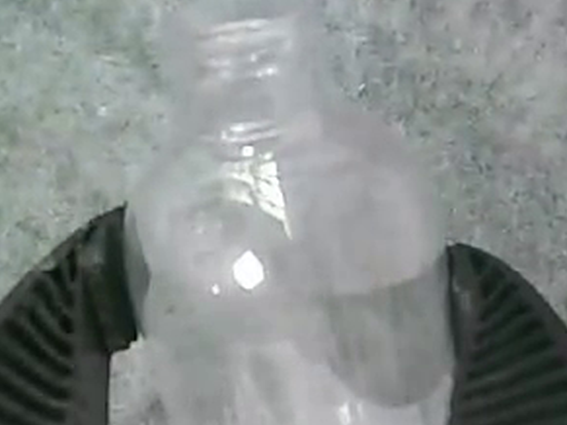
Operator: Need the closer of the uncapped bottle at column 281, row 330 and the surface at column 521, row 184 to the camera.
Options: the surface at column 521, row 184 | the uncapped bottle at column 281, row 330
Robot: the uncapped bottle at column 281, row 330
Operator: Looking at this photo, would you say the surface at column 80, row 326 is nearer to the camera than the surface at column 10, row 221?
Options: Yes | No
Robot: Yes
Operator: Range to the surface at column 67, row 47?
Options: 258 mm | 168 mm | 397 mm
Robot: 168 mm
